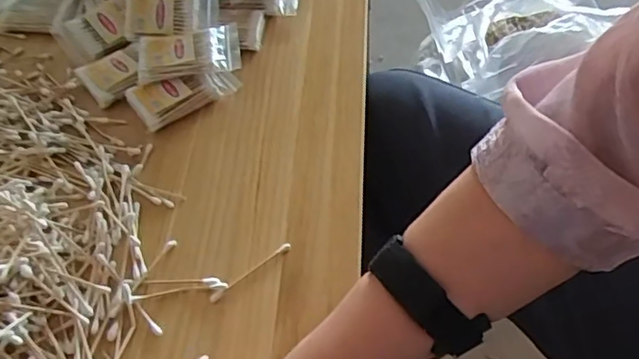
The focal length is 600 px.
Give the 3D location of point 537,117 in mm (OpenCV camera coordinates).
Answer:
(106, -30, 291)

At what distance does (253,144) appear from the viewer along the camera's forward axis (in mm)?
532

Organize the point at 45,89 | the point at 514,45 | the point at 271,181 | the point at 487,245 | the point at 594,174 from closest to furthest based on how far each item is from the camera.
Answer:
the point at 594,174 < the point at 487,245 < the point at 271,181 < the point at 45,89 < the point at 514,45

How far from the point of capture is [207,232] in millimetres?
483

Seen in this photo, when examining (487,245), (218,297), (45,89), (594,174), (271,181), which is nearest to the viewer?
(594,174)

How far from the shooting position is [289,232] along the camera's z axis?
47.8 centimetres

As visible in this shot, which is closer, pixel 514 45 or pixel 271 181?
pixel 271 181

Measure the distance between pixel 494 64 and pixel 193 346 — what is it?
0.53 metres

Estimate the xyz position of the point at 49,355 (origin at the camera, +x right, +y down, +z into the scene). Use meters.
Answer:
(-0.186, 0.122, 0.414)

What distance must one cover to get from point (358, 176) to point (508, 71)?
32.9 centimetres

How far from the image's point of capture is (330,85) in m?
0.58

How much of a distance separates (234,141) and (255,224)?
88 mm

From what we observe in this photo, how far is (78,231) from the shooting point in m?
0.47

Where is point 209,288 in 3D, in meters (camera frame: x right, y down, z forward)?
(-0.082, 0.081, 0.446)

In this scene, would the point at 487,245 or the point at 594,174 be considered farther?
the point at 487,245

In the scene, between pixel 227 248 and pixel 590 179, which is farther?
pixel 227 248

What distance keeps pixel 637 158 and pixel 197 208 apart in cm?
33.3

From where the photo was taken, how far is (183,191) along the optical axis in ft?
1.65

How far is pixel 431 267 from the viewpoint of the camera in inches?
12.48

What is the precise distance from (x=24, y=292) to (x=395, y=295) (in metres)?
0.27

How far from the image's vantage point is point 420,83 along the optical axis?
58.3 cm

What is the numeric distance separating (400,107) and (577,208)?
31.4cm

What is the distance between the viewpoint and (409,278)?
32.2cm
